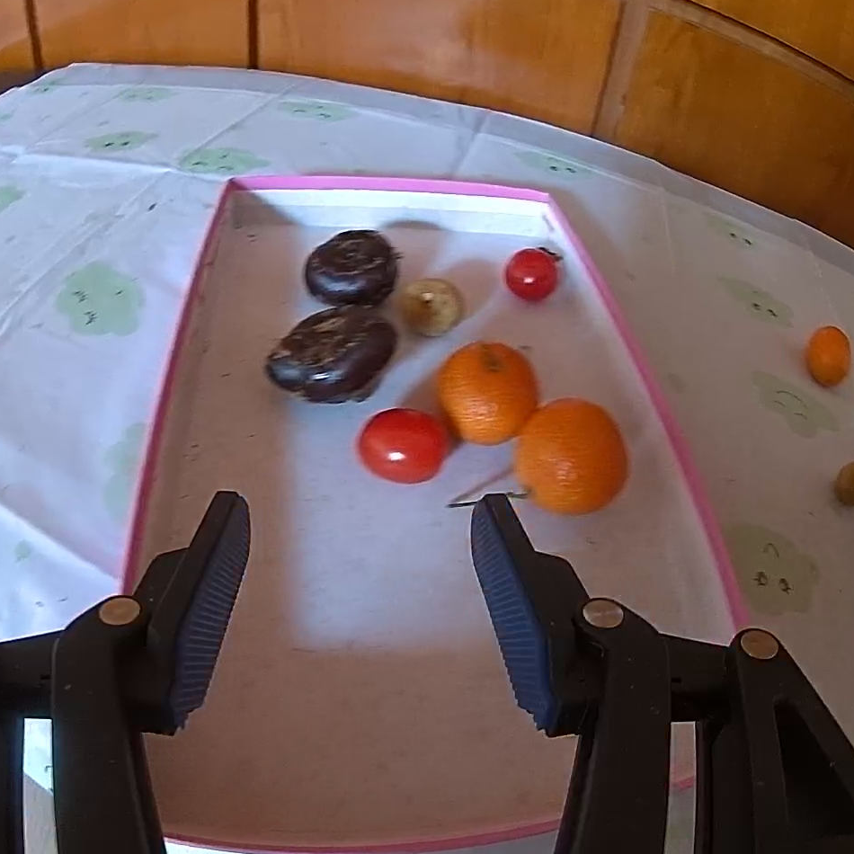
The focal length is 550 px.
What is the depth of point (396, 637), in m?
0.158
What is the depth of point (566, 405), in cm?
18.0
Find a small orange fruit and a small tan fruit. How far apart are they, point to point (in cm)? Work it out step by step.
Small orange fruit: at (484, 383), depth ≈ 19.1 cm
Small tan fruit: at (430, 302), depth ≈ 23.7 cm
Gap across the image ≈ 3.6 cm
Depth gap = 23.7 - 19.1 = 4.6 cm
Straight-line distance = √(gap across the image² + depth gap²) = √(3.6² + 4.6²) = 5.8 cm
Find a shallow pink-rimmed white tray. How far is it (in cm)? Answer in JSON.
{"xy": [360, 720], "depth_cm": 13.8}
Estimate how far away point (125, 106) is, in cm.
45.9
